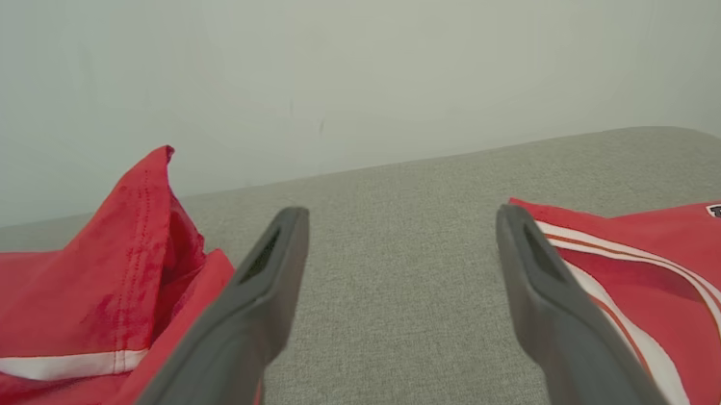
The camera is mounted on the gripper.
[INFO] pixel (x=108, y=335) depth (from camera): 10.6 in
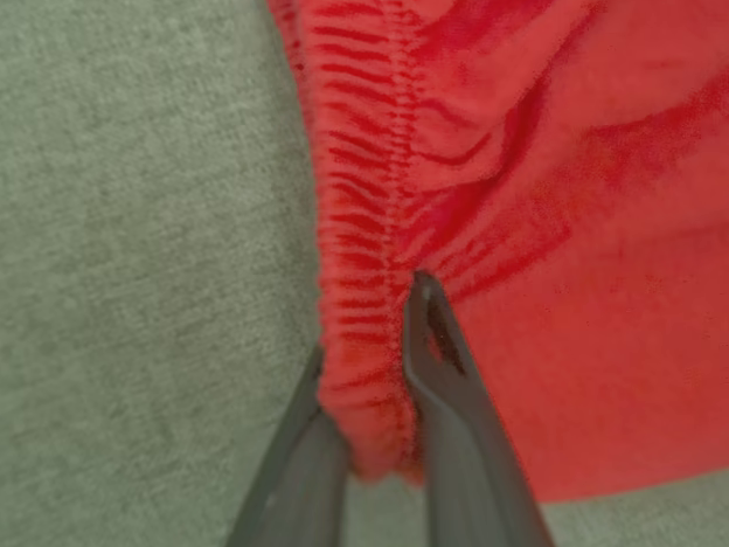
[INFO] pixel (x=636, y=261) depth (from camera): 4.1 in
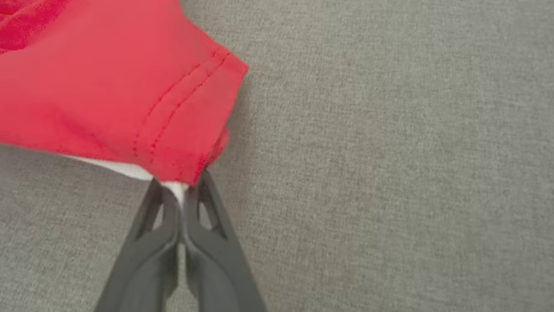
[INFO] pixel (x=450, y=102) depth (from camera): 7.9 in
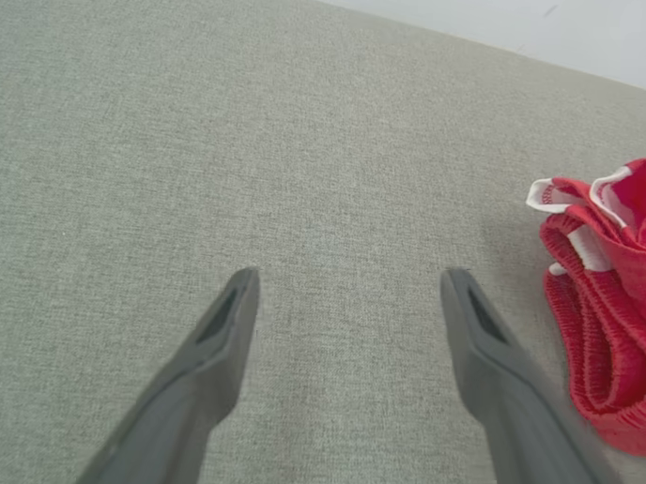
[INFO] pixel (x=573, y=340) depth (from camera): 8.7 in
